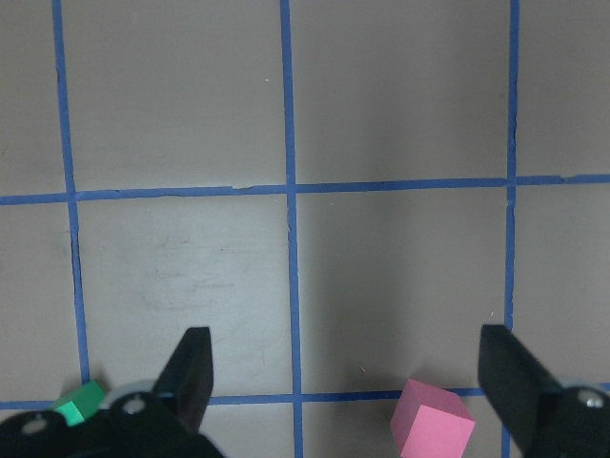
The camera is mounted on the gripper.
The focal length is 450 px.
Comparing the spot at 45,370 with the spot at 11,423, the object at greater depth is the spot at 45,370.
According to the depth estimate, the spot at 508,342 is 5 inches from the camera.
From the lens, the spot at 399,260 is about 19 inches away.
